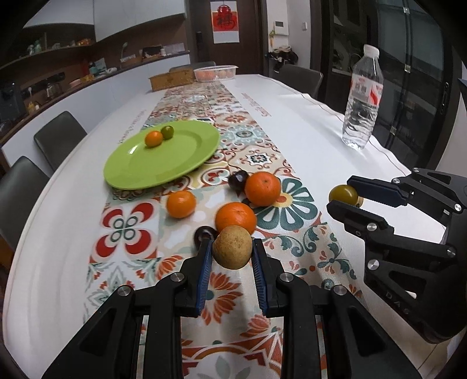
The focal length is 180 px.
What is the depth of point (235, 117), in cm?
40.0
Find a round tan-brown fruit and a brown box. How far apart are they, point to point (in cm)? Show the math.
Round tan-brown fruit: at (232, 246), depth ≈ 10.6 cm
Brown box: at (184, 77), depth ≈ 82.9 cm
Gap across the image ≈ 76.8 cm
Depth gap = 82.9 - 10.6 = 72.3 cm
Total distance = √(gap across the image² + depth gap²) = √(76.8² + 72.3²) = 105.5 cm
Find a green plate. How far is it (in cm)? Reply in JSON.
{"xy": [135, 166], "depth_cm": 27.7}
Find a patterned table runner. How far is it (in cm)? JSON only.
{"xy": [140, 245], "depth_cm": 17.7}
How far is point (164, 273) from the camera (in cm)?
15.4
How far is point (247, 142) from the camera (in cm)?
31.3
